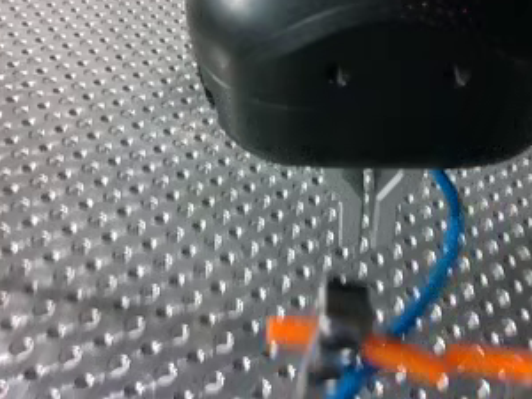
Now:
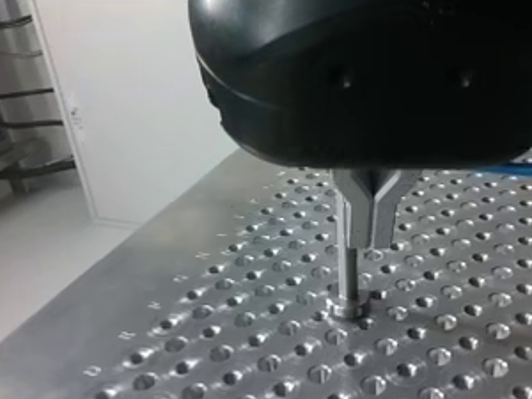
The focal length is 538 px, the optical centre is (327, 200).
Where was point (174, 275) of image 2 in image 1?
out of view
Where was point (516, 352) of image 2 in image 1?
out of view
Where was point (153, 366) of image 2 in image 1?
out of view
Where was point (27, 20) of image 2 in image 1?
out of view
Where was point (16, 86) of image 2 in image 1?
out of view
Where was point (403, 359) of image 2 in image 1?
out of view
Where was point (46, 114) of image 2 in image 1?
out of view
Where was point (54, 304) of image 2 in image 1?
out of view
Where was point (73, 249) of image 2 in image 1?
out of view
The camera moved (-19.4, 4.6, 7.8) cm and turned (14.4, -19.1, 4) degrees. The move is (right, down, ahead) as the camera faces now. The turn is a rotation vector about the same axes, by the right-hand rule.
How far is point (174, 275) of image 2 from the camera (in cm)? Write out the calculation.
Same point in image 1: out of view, so can't triangulate
Estimated depth ≈ 25.8 cm
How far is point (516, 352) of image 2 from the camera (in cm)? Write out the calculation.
Same point in image 1: out of view, so can't triangulate
Estimated depth ≈ 20.3 cm
